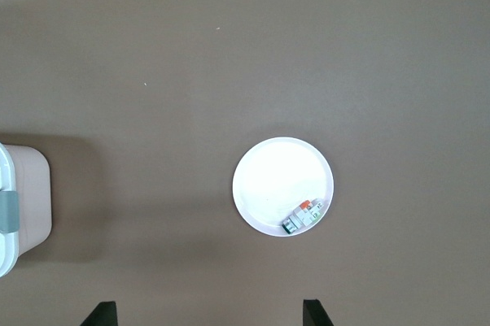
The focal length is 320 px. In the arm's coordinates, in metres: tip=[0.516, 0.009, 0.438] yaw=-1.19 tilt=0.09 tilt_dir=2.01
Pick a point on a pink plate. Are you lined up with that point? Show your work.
Pink plate: at (274, 181)
Where the gripper would land: (244, 194)
Error right in the picture ~ 0.056 m
Error up in the picture ~ 0.025 m
Picture right, in the arm's axes = (cos(yaw), sin(yaw)) = (cos(-1.19), sin(-1.19)) = (0.372, -0.928)
Picture up, in the arm's axes = (-sin(yaw), cos(yaw)) = (0.928, 0.372)
Move = error right * picture right + error up * picture up = 0.056 * (0.372, -0.928) + 0.025 * (0.928, 0.372) = (0.044, -0.043) m
Goal = tip + move = (0.516, 0.009) + (0.044, -0.043) = (0.560, -0.034) m
Length of the move = sqrt(0.044**2 + (-0.043)**2) = 0.062 m
Lined up (within 0.02 m)? 0.062 >= 0.02, so no
